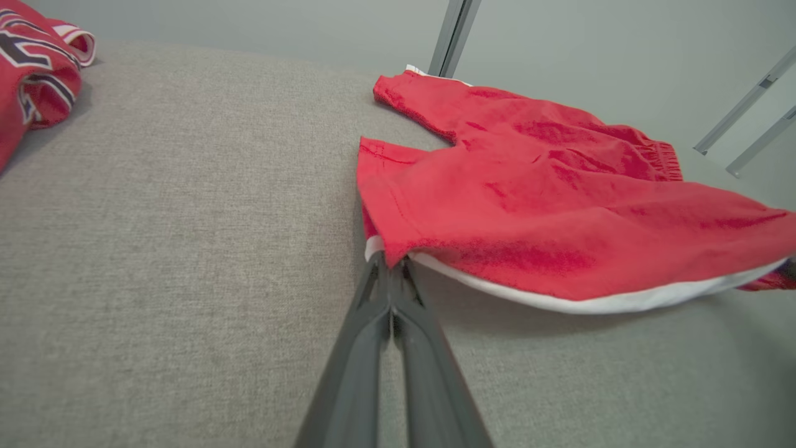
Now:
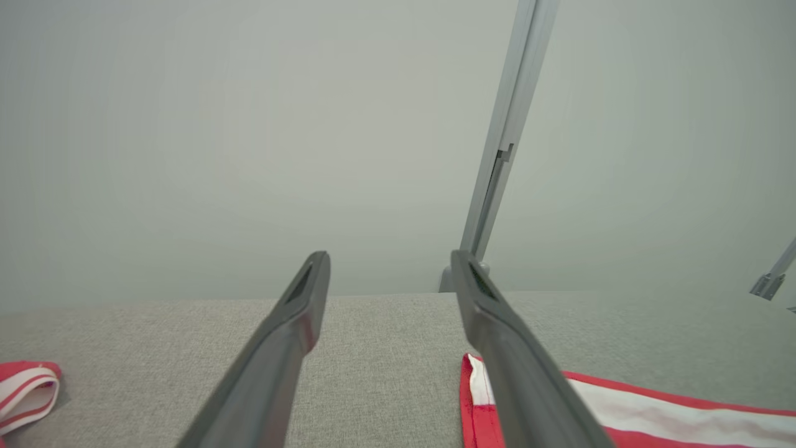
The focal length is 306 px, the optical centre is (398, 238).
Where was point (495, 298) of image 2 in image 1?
on the gripper
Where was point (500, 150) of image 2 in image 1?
out of view
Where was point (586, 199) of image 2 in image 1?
[553, 37]
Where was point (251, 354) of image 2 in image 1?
on the gripper
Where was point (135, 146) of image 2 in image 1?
out of view
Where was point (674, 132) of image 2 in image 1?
out of view
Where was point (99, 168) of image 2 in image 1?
out of view
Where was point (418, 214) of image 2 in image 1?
[393, 24]
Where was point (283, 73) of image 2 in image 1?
out of view
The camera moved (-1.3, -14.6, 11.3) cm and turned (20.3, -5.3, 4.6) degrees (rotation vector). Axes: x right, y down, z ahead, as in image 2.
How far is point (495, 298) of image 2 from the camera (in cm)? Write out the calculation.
Same point in image 1: it moves with the camera, so can't triangulate
Depth: about 8.3 cm
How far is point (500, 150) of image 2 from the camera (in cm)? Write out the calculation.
Same point in image 1: out of view, so can't triangulate
Depth: about 57.4 cm
